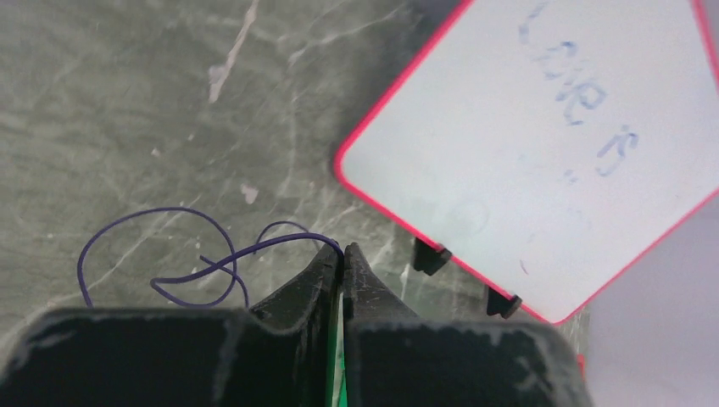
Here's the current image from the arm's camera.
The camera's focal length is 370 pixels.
* **closest to lens, pixel 97,178 or pixel 698,239:** pixel 97,178
* **estimated depth of pixel 545,29:** 27 cm
* **pixel 637,356 camera distance:** 72 cm
* **pixel 240,259 depth value:** 25 cm
* **pixel 118,144 distance from lens:** 20 cm
